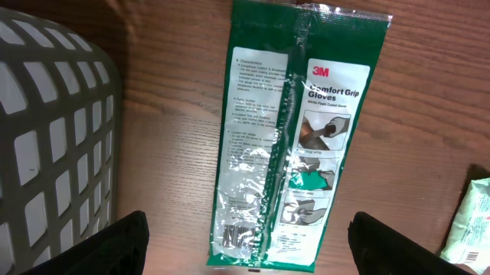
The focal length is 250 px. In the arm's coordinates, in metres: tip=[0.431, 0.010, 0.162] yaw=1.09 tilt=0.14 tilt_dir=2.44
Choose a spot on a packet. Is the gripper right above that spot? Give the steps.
Packet: pixel (305, 46)
Going straight down, the gripper lands at: (240, 121)
Offset right in the picture ≈ 0.058 m
Offset up in the picture ≈ 0.070 m
Picture right, in the arm's axes = (cos(yaw), sin(yaw)) = (cos(1.09), sin(1.09)) = (0.462, 0.887)
Picture up, in the arm's axes = (-sin(yaw), cos(yaw)) = (-0.887, 0.462)
Move = offset right × picture right + offset up × picture up = 0.058 × (0.462, 0.887) + 0.070 × (-0.887, 0.462) = (-0.035, 0.084) m
Goal = tip + move = (0.431, 0.010) + (-0.035, 0.084) = (0.396, 0.094) m
Length of the move = √((-0.035)² + 0.084²) = 0.091 m
Lined up (within 0.02 m)? 0.091 ≥ 0.02, so no
